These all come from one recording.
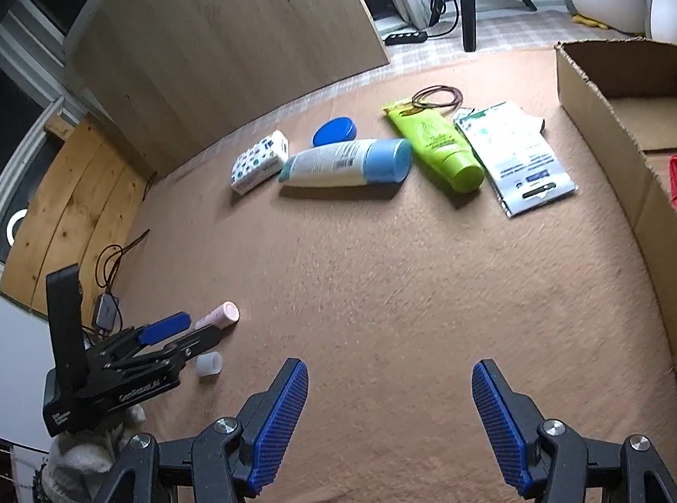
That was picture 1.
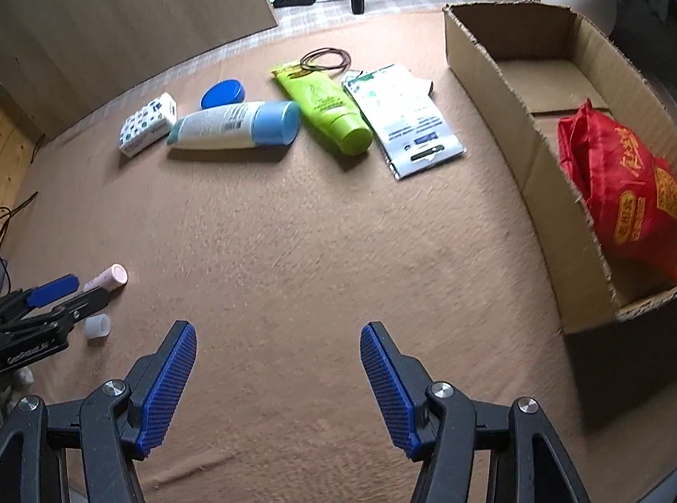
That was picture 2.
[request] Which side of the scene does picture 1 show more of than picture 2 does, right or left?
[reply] Left.
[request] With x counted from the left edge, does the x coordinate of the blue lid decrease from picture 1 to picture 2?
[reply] Yes.
